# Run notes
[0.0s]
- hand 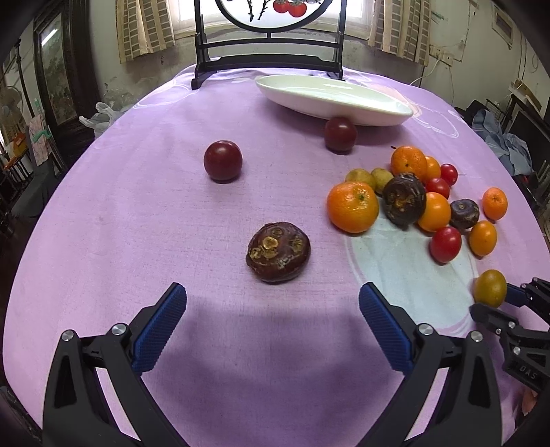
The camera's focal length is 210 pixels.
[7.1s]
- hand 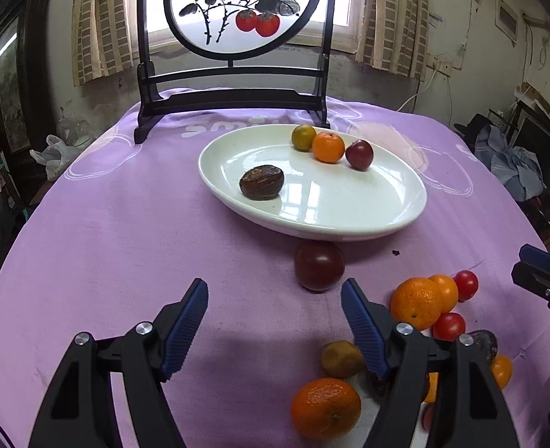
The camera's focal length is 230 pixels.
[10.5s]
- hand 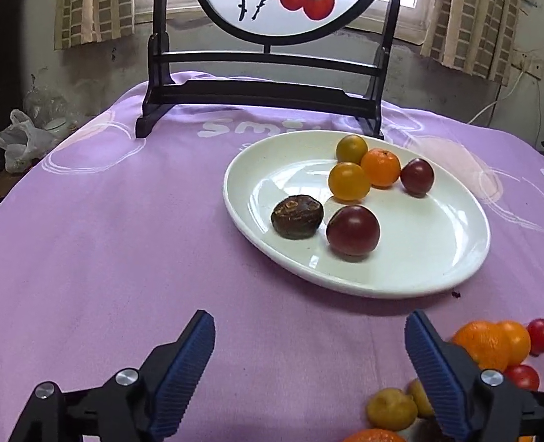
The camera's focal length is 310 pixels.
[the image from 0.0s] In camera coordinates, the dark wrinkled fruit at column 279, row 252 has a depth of 13.0cm.
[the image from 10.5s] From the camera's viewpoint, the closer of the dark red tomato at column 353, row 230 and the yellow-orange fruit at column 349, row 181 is the dark red tomato.
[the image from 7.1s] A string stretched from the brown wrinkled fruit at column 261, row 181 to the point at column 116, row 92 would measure 116.3cm.
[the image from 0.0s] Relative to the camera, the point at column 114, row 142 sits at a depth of 24.8cm.
